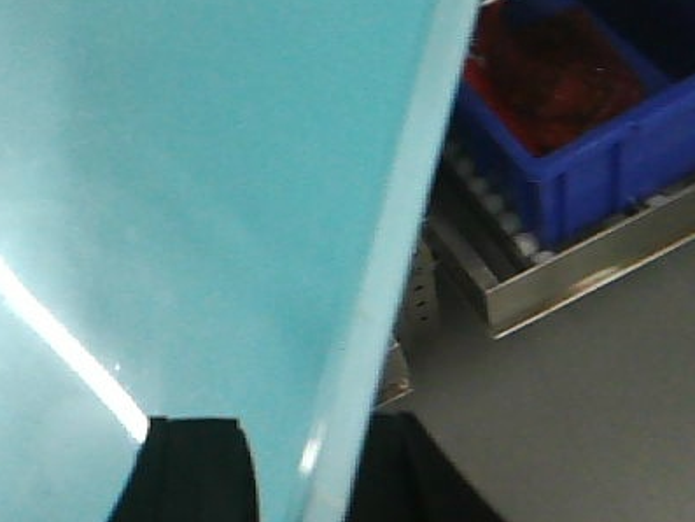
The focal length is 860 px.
nearer item, pixel (356, 328) vs pixel (126, 219)	pixel (356, 328)
pixel (347, 169) z distance from camera	18.9 centimeters
farther target (pixel (582, 352), pixel (41, 493))	pixel (582, 352)
pixel (41, 493) to pixel (126, 219) dist	6.4 centimeters
pixel (550, 232) observed depth	121.6 centimeters
spatial distance pixel (550, 232) to pixel (356, 328)	114.0 centimeters
